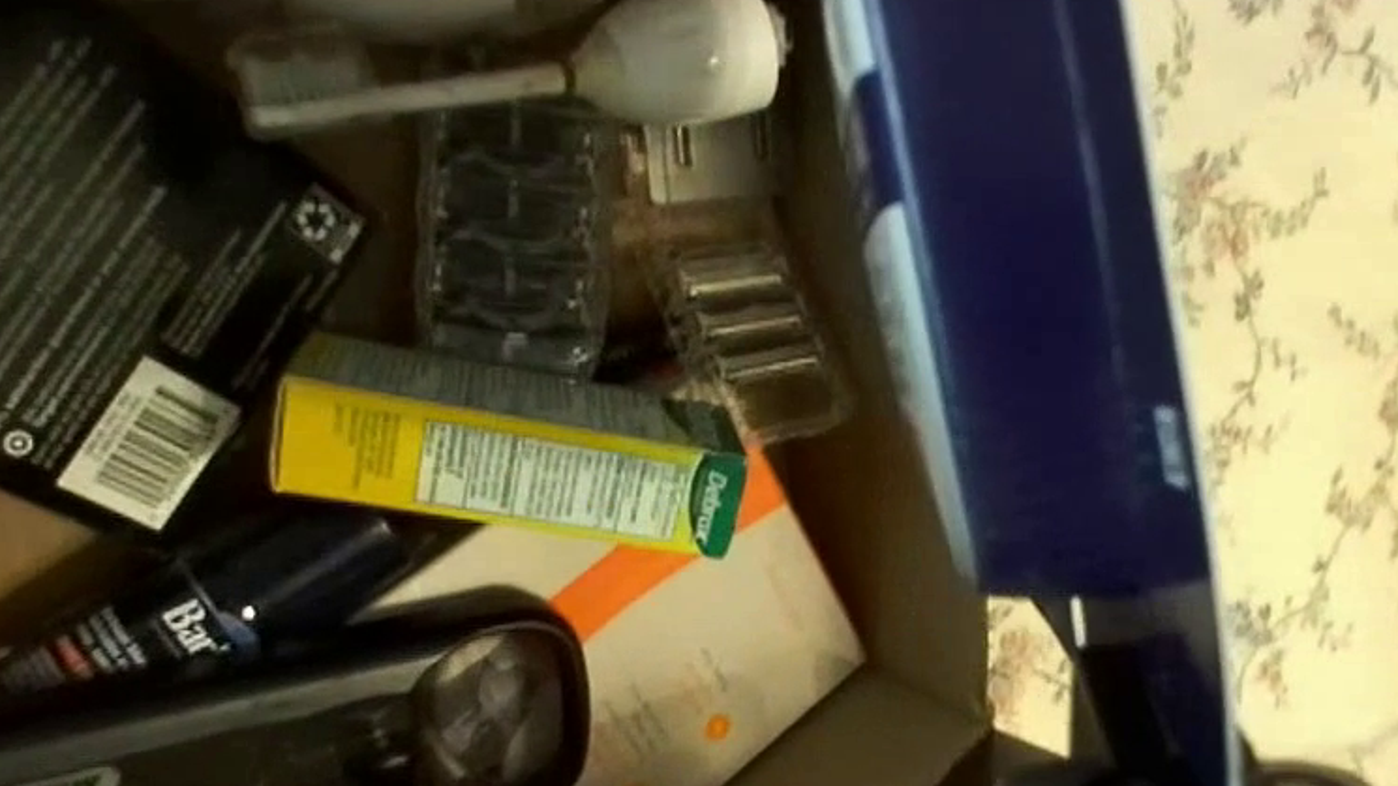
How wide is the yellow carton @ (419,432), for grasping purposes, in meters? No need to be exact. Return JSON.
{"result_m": 0.04}

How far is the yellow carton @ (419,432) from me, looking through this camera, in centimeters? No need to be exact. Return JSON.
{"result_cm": 31}

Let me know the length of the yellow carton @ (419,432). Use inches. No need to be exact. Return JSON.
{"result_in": 4}

